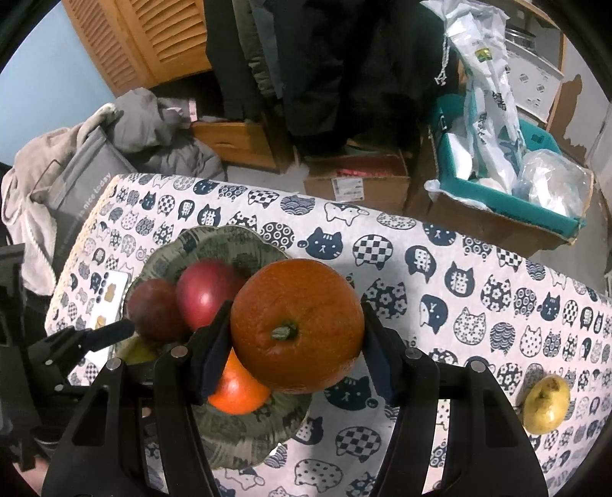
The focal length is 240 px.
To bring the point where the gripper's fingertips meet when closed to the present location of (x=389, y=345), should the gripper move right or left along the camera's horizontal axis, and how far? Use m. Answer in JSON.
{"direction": "right", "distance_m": 0.034}

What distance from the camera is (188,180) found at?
337mm

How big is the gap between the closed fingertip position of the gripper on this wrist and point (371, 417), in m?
0.13

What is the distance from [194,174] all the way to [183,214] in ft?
1.75

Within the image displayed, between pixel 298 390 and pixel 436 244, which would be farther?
pixel 436 244

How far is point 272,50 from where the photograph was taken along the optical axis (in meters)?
0.31

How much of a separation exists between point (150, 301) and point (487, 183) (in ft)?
1.72

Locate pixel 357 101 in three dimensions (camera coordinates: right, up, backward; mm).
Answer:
(129, 308, -418)

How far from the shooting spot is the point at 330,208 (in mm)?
257

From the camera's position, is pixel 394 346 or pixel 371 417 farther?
pixel 371 417

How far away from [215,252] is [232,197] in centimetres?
7.5

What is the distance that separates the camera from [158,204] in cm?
33.8

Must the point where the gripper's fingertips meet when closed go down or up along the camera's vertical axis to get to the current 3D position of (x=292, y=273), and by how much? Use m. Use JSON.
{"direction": "up", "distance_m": 0.025}

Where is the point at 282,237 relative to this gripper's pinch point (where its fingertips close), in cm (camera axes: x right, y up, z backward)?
(-1.6, 4.7, -13.5)

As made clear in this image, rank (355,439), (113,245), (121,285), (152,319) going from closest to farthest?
(355,439), (152,319), (121,285), (113,245)

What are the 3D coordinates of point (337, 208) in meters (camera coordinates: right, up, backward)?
(0.045, 0.043, -0.255)

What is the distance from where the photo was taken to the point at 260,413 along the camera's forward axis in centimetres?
18.5

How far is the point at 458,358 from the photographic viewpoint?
16.7cm

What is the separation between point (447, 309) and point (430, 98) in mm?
390

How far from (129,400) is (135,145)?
29.89 inches

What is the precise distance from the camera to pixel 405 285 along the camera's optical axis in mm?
195

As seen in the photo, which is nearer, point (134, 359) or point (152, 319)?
point (134, 359)

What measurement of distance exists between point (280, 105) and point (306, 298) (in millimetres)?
494

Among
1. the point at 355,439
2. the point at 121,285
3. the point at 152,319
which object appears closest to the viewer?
the point at 355,439

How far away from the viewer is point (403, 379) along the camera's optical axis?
0.210 ft

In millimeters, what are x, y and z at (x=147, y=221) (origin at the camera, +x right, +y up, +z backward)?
(-244, 42, -332)

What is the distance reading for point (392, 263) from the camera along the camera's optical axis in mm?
207
